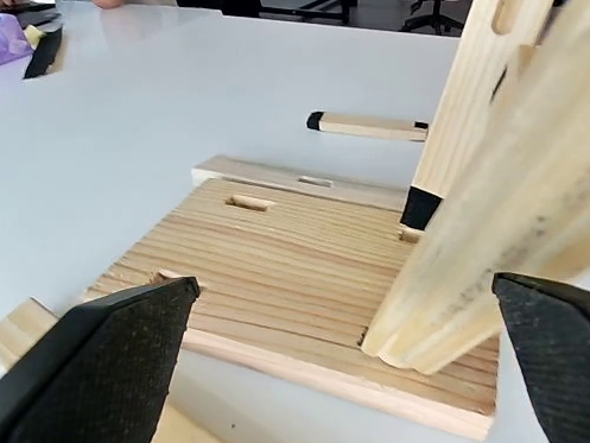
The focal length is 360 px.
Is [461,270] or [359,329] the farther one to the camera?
[359,329]

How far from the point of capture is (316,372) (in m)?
0.18

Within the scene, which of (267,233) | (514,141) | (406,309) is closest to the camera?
(514,141)

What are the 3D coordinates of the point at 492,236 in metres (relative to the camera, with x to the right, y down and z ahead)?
(0.059, 0.004, 0.102)

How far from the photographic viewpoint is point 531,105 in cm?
8.4

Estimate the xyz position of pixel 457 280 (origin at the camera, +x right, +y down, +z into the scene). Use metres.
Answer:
(0.056, 0.020, 0.118)

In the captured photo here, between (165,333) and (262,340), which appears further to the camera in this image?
(262,340)

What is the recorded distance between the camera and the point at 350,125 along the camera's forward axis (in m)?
0.40

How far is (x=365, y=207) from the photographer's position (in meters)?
0.28

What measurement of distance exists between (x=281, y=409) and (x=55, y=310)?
0.571ft

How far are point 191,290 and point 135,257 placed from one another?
0.17 metres

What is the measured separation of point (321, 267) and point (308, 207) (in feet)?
0.22

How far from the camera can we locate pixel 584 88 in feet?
0.25

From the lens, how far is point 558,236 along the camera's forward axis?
9.1cm

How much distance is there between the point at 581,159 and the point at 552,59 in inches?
0.93

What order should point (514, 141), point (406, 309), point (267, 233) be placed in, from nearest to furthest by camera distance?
point (514, 141)
point (406, 309)
point (267, 233)

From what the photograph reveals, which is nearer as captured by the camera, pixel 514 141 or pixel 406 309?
pixel 514 141

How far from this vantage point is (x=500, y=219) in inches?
3.84

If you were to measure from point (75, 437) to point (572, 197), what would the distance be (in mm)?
114

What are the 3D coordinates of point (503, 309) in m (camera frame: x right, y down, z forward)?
(0.051, 0.021, 0.082)

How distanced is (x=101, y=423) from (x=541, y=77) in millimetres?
114

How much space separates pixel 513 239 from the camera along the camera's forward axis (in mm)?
98

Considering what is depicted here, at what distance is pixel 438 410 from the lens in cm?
15.9
